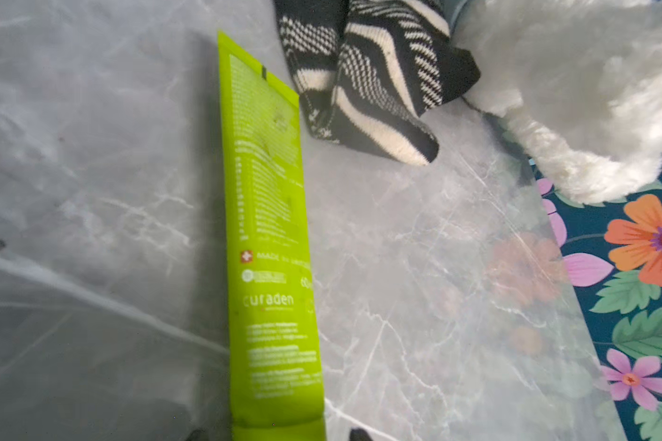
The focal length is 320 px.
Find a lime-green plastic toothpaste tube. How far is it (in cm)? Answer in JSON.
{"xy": [271, 275], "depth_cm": 9.8}
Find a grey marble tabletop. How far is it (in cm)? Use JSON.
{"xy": [42, 178], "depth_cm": 9.1}
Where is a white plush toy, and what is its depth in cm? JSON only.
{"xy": [605, 80], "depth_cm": 15.1}
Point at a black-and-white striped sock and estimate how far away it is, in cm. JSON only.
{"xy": [375, 80], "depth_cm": 16.9}
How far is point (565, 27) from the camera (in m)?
0.173
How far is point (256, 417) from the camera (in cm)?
8.8
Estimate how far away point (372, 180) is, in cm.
17.5
